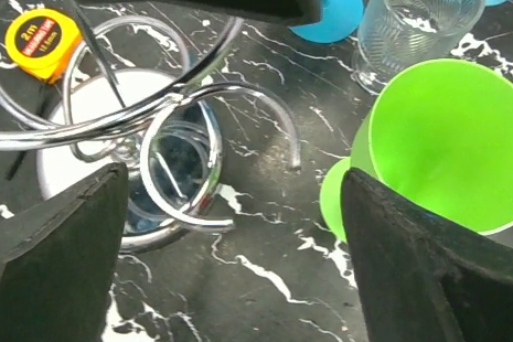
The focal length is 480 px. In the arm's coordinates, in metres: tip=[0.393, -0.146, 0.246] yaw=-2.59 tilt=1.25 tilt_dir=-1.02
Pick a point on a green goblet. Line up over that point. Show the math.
Green goblet: pixel (453, 140)
Going straight down, the gripper lands at: (236, 249)
Error right in the image ≈ 0.122 m
Error up in the image ≈ 0.048 m
Image right, in the arm's axes = (cos(yaw), sin(yaw)) = (cos(-2.59), sin(-2.59)) = (-0.852, -0.524)
Image up, in the arm's axes = (-sin(yaw), cos(yaw)) = (0.524, -0.852)
Move = error right × image right + error up × image up = 0.122 × (-0.852, -0.524) + 0.048 × (0.524, -0.852) = (-0.079, -0.105) m
Target = tip + move = (0.393, -0.146) + (-0.079, -0.105) = (0.314, -0.251) m
Length of the move = √((-0.079)² + (-0.105)²) = 0.131 m
Lined up already (within 0.02 m)? 0.131 ≥ 0.02, so no
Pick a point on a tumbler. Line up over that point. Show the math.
Tumbler: pixel (420, 3)
Going straight down, the gripper lands at: (236, 249)
Error right in the image ≈ 0.133 m
Error up in the image ≈ 0.164 m
Image right, in the arm's axes = (cos(yaw), sin(yaw)) = (cos(-2.59), sin(-2.59)) = (-0.852, -0.524)
Image up, in the arm's axes = (-sin(yaw), cos(yaw)) = (0.524, -0.852)
Move = error right × image right + error up × image up = 0.133 × (-0.852, -0.524) + 0.164 × (0.524, -0.852) = (-0.027, -0.209) m
Target = tip + move = (0.393, -0.146) + (-0.027, -0.209) = (0.366, -0.355) m
Length of the move = √((-0.027)² + (-0.209)²) = 0.211 m
Lined up already (within 0.02 m)? 0.211 ≥ 0.02, so no
